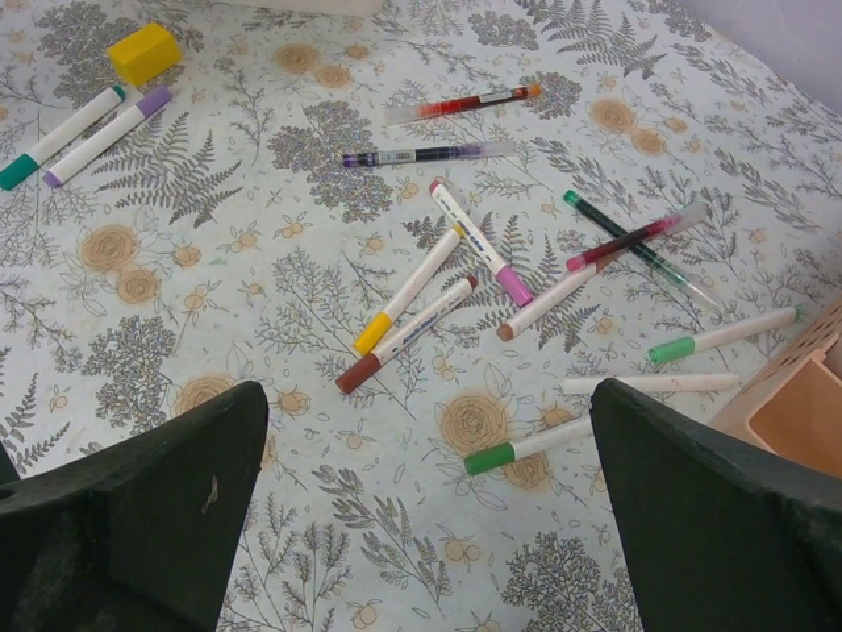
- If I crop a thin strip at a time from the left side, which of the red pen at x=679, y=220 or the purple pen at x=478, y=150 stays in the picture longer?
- The red pen
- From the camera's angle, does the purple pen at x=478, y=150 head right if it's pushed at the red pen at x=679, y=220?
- Yes
